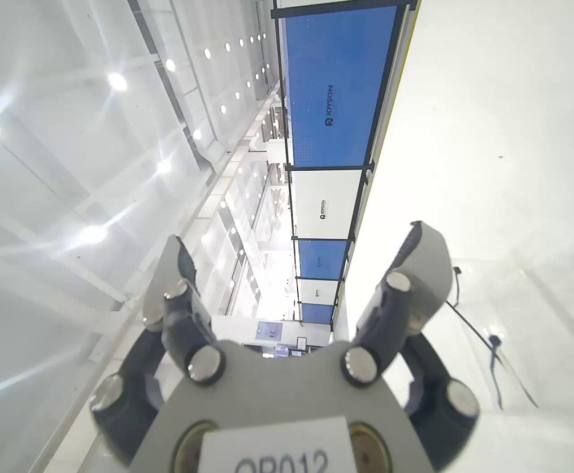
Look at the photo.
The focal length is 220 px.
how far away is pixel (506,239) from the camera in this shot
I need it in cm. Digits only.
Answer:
15.4
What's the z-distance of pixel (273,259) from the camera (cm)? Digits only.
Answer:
751.1
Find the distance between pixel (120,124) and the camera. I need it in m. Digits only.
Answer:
3.936
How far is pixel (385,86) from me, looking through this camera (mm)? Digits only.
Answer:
1896
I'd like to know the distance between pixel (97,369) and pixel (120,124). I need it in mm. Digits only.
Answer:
4720
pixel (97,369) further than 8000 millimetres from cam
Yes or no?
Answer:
no
